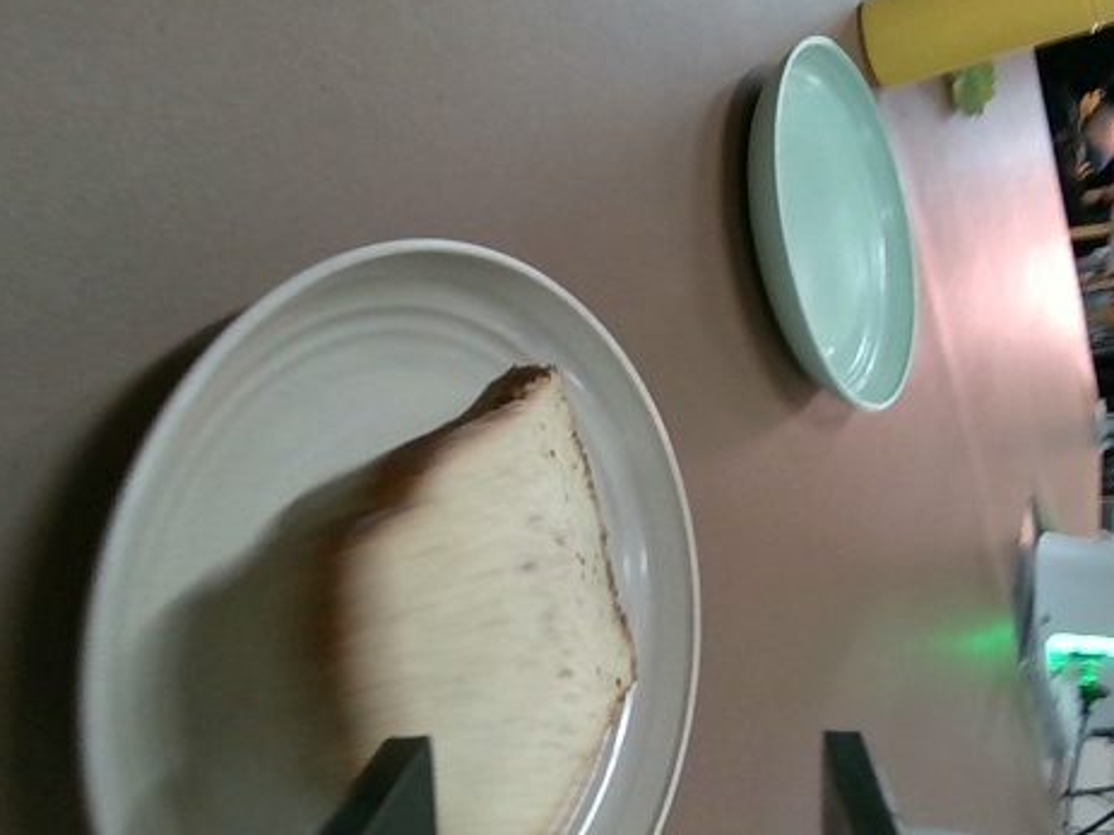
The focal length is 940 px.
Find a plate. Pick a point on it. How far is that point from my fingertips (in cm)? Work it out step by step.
Where the fingertips would meet: at (632, 774), depth ~ 16.4 cm
Plate: at (824, 188), depth ~ 53.0 cm
Ahead = object depth - fingertip depth = 53.0 - 16.4 = 36.6 cm
Right of the fingertips ~ 8.6 cm
Down from the fingertips ~ -19.5 cm
Distance = sqrt(ahead**2 + right**2 + down**2) = sqrt(36.6**2 + 8.6**2 + (-19.5)**2) = 42.4 cm
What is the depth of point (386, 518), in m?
0.184
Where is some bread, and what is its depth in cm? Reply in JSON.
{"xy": [477, 626], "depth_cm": 20.0}
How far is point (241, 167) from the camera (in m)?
0.221
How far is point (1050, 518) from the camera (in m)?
1.064
